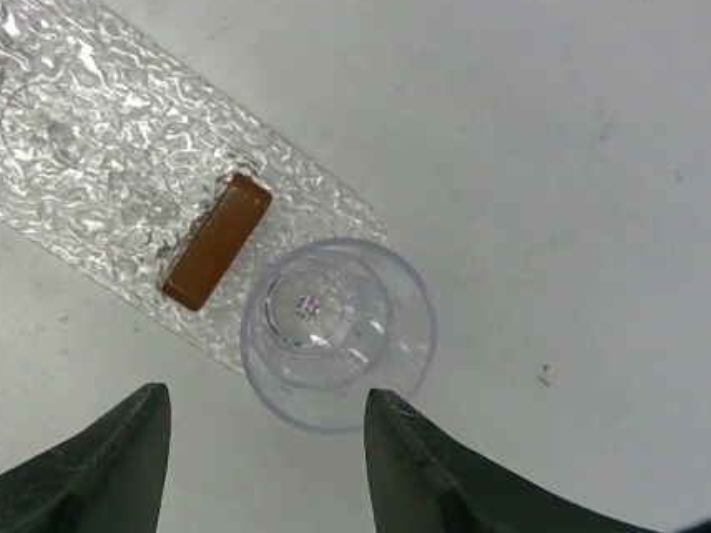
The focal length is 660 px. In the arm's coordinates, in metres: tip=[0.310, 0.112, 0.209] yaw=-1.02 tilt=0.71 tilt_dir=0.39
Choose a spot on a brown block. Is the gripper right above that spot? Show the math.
Brown block: pixel (208, 256)
Going straight down, the gripper lands at: (219, 292)
Offset right in the image ≈ -0.007 m
Offset up in the image ≈ 0.024 m
Image right, in the arm's axes = (cos(yaw), sin(yaw)) = (cos(-1.02), sin(-1.02)) = (0.523, -0.852)
Image up, in the arm's axes = (-sin(yaw), cos(yaw)) = (0.852, 0.523)
Move = offset right * image right + offset up * image up = -0.007 * (0.523, -0.852) + 0.024 * (0.852, 0.523) = (0.017, 0.019) m
Goal = tip + move = (0.310, 0.112) + (0.017, 0.019) = (0.327, 0.131) m
Length of the move = sqrt(0.017^2 + 0.019^2) = 0.025 m
Lined up (within 0.02 m)? 0.025 >= 0.02, so no
